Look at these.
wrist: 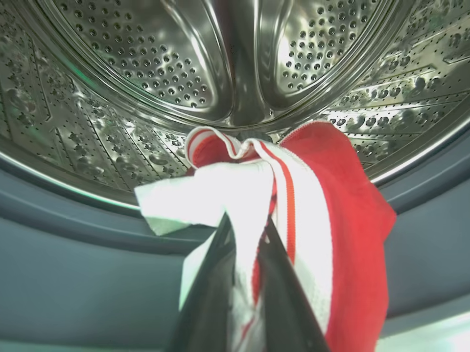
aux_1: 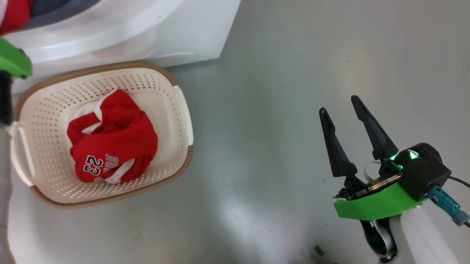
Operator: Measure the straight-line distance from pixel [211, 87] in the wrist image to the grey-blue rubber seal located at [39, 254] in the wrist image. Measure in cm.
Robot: around 34.1 centimeters
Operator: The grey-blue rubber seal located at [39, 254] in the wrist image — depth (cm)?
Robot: around 13.4 centimeters
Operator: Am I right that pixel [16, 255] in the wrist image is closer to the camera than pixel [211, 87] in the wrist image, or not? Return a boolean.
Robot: true
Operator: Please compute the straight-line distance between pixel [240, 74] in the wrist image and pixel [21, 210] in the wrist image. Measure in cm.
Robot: around 34.2 centimeters
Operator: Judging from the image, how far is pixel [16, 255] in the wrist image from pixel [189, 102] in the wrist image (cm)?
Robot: around 33.2 centimeters
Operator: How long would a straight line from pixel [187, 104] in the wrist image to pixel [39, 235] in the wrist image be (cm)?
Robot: around 31.4 centimeters
